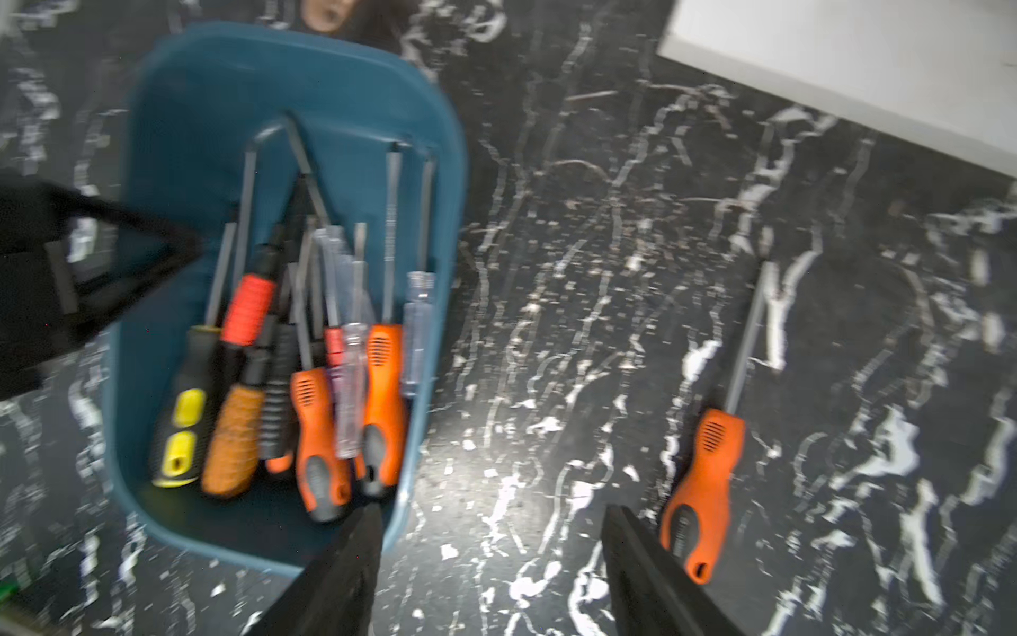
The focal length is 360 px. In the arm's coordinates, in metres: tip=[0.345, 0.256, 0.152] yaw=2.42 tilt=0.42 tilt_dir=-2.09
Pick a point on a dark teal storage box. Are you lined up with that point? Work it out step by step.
Dark teal storage box: at (180, 109)
Going straight down, the gripper lands at: (515, 392)
Offset right in the picture ≈ -0.175 m
Offset up in the picture ≈ 0.148 m
Picture right, in the arm's axes = (cos(yaw), sin(yaw)) = (cos(2.42), sin(2.42)) = (-0.751, 0.661)
Picture up, in the arm's axes = (-sin(yaw), cos(yaw)) = (-0.661, -0.751)
Move = offset right × picture right + offset up × picture up = -0.175 × (-0.751, 0.661) + 0.148 × (-0.661, -0.751) = (0.034, -0.227) m
New position = tip + move = (0.345, 0.256) + (0.034, -0.227) = (0.379, 0.029) m
Distance to move = √(0.034² + (-0.227)²) = 0.230 m
Lined up (within 0.02 m)? 0.230 ≥ 0.02, so no
